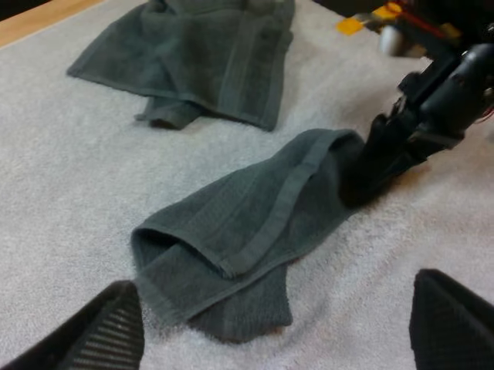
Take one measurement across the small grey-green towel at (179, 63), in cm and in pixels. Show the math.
True size ≈ 24.9 cm
Endpoints: (76, 61), (283, 65)
Size in the image = √((283 − 76)² + (65 − 61)²) = 207 px
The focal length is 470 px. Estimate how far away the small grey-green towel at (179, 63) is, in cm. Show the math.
Depth = focal length × true size / size in the image = 470 × 24.9 / 207 = 56.5 cm
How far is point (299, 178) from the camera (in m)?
0.45
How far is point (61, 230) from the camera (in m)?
0.42
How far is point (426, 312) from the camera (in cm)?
9.4
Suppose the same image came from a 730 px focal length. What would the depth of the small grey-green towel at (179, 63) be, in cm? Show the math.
Depth = focal length × true size / size in the image = 730 × 24.9 / 207 = 87.8 cm
